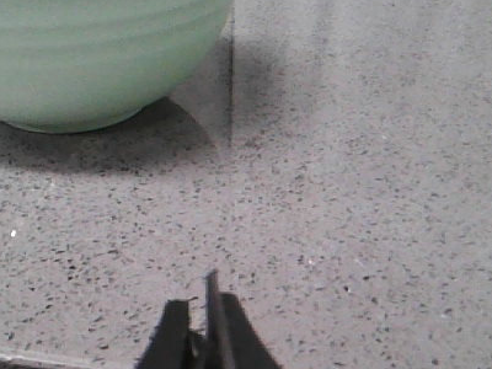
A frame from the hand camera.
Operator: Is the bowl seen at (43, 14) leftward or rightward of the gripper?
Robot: Left.
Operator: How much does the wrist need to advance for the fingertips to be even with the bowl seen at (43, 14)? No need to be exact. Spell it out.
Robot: One hundred thirty-two millimetres.
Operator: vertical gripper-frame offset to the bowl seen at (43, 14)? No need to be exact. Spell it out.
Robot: Up: forty-nine millimetres.
